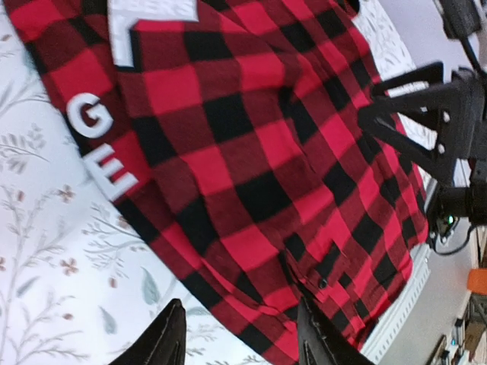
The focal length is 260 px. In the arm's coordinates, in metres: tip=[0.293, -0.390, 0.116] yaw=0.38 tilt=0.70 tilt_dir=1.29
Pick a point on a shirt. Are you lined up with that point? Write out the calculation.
Shirt: pixel (224, 141)
Spot straight below the gripper: (178, 258)
Offset right in the image ~ 0.037 m
Offset up in the image ~ 0.092 m
Image right, in the arm's axes = (cos(yaw), sin(yaw)) = (cos(0.38), sin(0.38)) = (0.929, 0.371)
Image up, in the arm's axes = (-sin(yaw), cos(yaw)) = (-0.371, 0.929)
Move = offset right * image right + offset up * image up = 0.037 * (0.929, 0.371) + 0.092 * (-0.371, 0.929) = (0.000, 0.099) m
Target = tip + move = (0.293, -0.390) + (0.000, 0.099) = (0.293, -0.291) m
Distance to move = sqrt(0.000**2 + 0.099**2) = 0.099 m
Lined up (within 0.02 m)? 0.099 >= 0.02, so no
